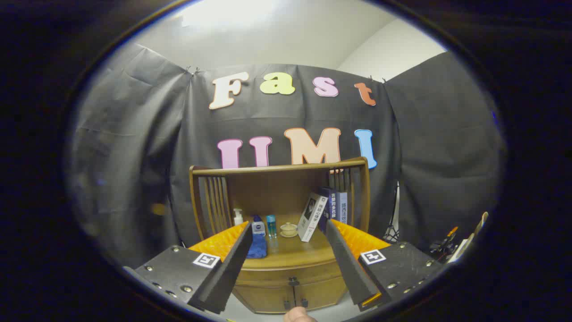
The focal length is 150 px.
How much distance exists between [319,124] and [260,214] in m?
0.682

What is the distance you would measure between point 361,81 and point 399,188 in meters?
1.174

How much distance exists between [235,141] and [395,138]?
1237 mm

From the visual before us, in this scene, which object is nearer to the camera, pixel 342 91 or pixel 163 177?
pixel 163 177

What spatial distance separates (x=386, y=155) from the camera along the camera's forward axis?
2.994 feet

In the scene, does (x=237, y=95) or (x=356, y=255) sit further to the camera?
(x=237, y=95)

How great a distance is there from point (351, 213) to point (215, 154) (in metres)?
0.747

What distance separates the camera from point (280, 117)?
81.2 cm

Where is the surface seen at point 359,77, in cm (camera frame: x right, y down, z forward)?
(68.8, -101.1, 105.0)

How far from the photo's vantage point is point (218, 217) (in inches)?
20.09

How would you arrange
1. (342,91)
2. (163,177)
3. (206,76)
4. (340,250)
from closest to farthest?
1. (340,250)
2. (163,177)
3. (206,76)
4. (342,91)

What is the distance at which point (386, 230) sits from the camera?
3.384ft

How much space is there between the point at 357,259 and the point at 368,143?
3.305 ft

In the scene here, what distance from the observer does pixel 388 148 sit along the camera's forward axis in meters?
0.925

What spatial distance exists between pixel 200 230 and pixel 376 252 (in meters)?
0.438

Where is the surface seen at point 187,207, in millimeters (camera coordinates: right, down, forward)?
(-564, 258, 647)

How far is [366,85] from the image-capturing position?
1.040m

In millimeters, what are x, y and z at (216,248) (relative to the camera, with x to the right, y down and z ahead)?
(-54, 70, 83)

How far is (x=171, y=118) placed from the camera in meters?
0.624

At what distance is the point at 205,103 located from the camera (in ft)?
2.429

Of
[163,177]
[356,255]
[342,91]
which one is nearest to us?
[356,255]

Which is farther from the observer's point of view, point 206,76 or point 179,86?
point 206,76

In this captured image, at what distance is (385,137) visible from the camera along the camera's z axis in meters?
0.944
